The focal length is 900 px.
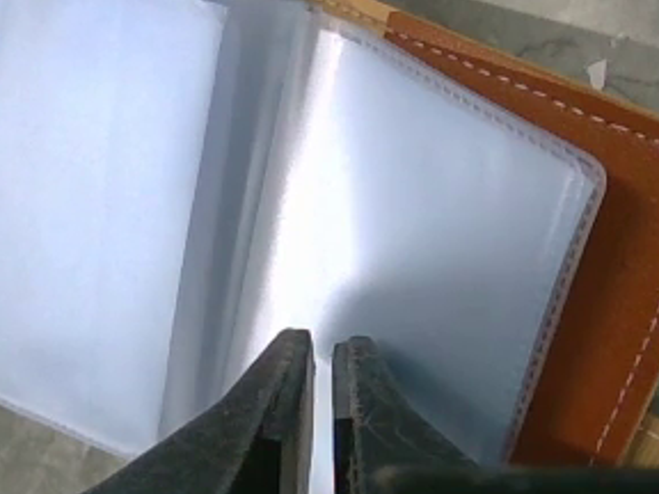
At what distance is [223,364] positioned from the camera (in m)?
0.168

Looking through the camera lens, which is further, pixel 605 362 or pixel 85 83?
pixel 85 83

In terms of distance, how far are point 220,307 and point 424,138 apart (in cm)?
5.0

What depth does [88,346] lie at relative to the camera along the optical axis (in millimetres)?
172

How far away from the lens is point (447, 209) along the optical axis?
0.454 feet

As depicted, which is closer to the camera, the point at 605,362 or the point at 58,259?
the point at 605,362

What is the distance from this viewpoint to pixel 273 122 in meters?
0.150

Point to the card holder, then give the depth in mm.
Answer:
(639, 275), 129 mm

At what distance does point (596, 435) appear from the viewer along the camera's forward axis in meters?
0.138

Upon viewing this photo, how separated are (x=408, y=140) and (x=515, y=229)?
2.2 centimetres

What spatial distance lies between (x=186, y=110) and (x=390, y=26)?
0.118 feet

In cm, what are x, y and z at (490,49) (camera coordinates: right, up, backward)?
(2.4, 3.0, -13.5)

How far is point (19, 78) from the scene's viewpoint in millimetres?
161

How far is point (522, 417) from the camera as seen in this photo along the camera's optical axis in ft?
0.462

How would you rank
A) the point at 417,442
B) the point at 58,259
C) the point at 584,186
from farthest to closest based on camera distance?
1. the point at 58,259
2. the point at 584,186
3. the point at 417,442

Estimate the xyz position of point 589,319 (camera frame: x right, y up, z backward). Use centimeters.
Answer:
(3.9, -1.1, -13.4)

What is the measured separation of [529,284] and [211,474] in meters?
0.064

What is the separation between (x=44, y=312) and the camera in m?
0.174
